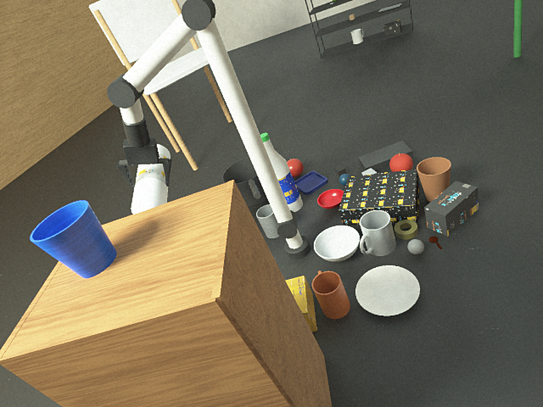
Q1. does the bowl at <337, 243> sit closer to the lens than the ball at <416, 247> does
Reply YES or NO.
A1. NO

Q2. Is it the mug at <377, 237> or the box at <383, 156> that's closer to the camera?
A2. The mug

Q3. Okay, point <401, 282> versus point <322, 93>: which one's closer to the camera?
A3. Point <401, 282>

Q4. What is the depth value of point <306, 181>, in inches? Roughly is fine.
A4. Roughly 55 inches

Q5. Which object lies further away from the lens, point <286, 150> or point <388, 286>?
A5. Point <286, 150>

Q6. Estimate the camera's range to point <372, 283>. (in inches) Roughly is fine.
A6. Roughly 36 inches

